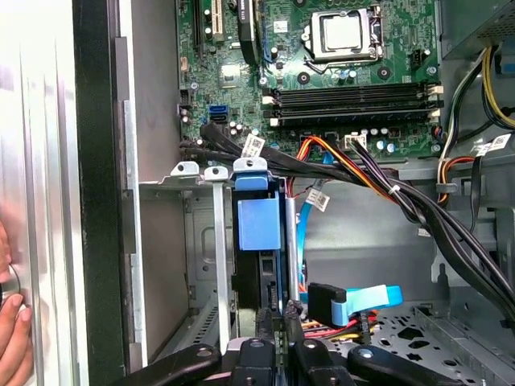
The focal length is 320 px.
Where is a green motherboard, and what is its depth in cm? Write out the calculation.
Pixel: (217, 76)
Endpoints: (180, 79), (438, 79)
Span in the image = 438 - 180 = 258 px
Actual span: about 24.3 cm
Depth = focal length * actual span / span in the image = 320 * 24.3 / 258 = 30.1 cm
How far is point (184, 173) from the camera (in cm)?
16.5
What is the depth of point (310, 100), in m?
0.29
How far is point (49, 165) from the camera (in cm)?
33.6
